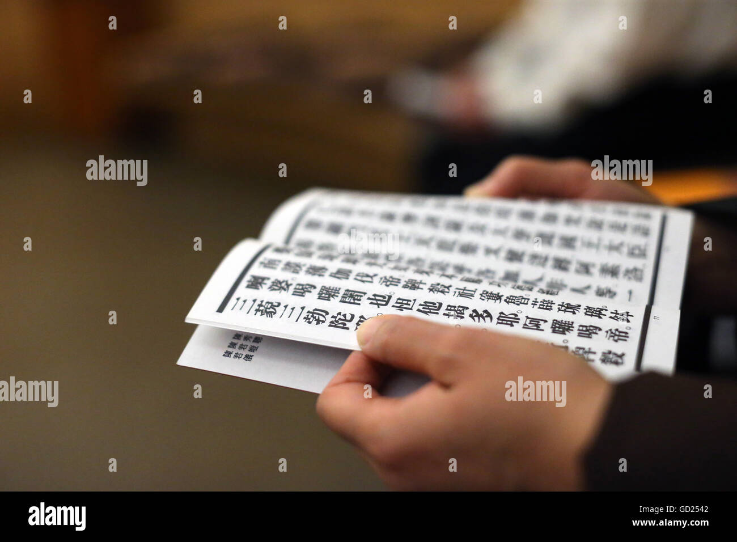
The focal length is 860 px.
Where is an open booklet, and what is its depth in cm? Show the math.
Pixel: (443, 281)
Opposite edges: (199, 296), (682, 266)
Apparent span = sqrt((682 - 199)^2 + (296 - 266)^2) = 484 px
True span ≈ 18.0 cm
Distance = focal length * true span / apparent span = 860 * 18.0 / 484 = 32.0 cm
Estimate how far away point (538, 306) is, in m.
0.298
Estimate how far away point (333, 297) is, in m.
0.306
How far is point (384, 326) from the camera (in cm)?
27.9
